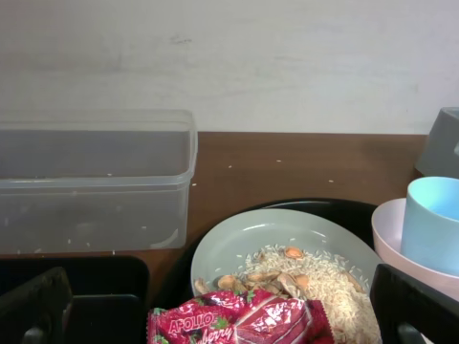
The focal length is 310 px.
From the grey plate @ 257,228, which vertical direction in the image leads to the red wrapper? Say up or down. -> down
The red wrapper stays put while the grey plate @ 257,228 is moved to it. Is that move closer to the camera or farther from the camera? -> closer
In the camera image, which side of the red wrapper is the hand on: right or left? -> left
